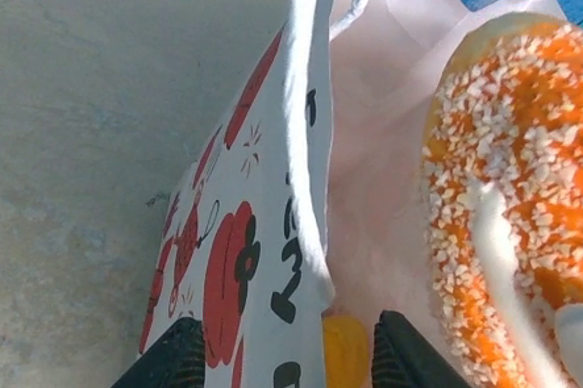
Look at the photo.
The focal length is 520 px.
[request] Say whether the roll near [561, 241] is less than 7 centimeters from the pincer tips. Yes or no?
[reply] Yes.
